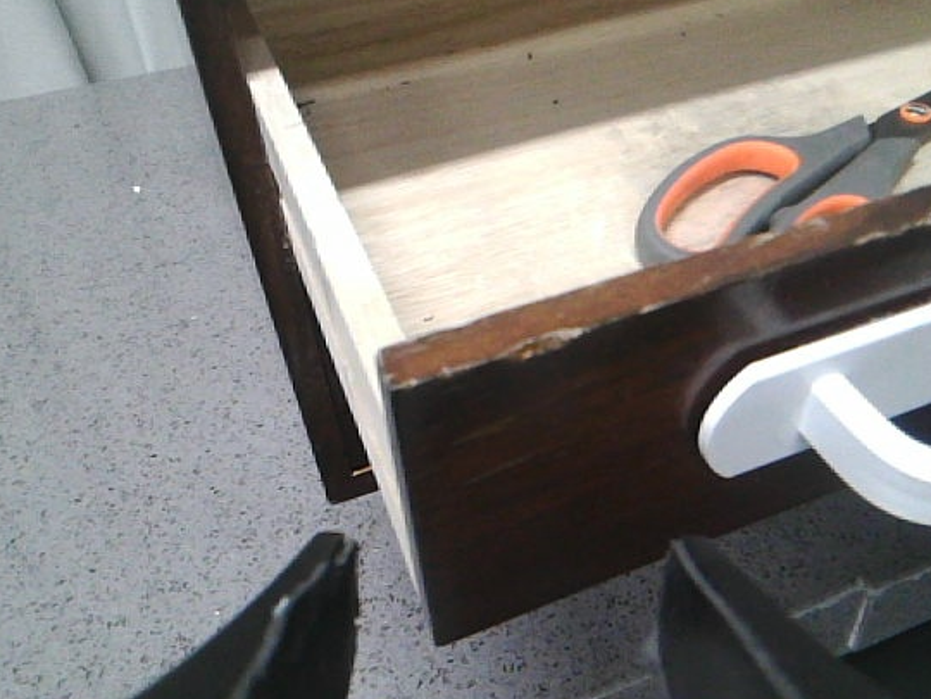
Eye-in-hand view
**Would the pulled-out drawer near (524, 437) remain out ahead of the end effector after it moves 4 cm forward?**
no

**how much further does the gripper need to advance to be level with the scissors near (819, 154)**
190 mm

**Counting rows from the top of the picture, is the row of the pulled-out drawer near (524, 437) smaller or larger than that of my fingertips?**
smaller

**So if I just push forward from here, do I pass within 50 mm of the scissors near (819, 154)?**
no

